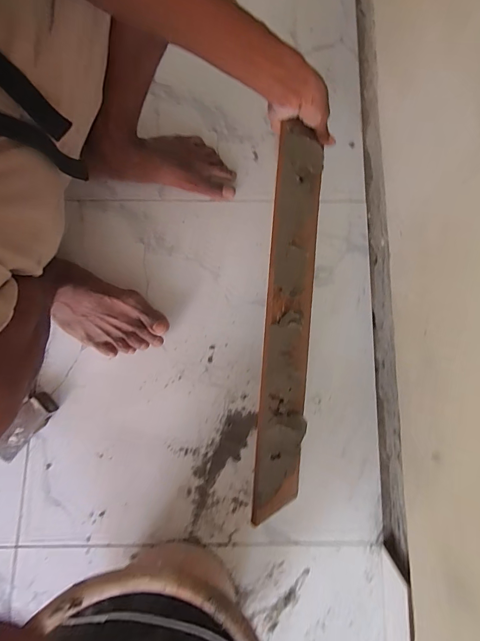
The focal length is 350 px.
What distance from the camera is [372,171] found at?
1.796 feet

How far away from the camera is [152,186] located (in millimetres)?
575

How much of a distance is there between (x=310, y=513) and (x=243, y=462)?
0.12m

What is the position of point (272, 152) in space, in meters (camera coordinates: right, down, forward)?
(0.057, -0.282, 0.569)

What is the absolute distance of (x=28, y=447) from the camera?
1.823 feet

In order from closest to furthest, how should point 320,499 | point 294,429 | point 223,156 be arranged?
point 294,429
point 320,499
point 223,156

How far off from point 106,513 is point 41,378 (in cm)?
21.2

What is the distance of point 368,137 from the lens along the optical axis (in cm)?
54.7

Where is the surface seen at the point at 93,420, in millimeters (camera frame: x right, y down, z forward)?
(-208, 141, 551)

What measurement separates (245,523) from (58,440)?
291 millimetres

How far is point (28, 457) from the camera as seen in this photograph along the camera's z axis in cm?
55.6

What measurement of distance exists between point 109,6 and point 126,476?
540 millimetres

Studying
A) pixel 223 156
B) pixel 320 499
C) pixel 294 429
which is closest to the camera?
pixel 294 429

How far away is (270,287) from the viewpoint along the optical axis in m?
0.43

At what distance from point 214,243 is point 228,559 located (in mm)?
451

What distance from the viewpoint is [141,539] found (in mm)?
524

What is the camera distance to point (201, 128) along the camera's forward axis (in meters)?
0.59

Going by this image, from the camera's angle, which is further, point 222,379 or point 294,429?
point 222,379

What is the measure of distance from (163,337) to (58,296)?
14.9 centimetres

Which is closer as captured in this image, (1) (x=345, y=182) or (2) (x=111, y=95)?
(2) (x=111, y=95)

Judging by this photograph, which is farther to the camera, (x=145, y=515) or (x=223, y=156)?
(x=223, y=156)

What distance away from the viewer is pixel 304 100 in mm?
377

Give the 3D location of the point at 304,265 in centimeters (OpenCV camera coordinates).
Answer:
(8.4, -7.1, 44.1)
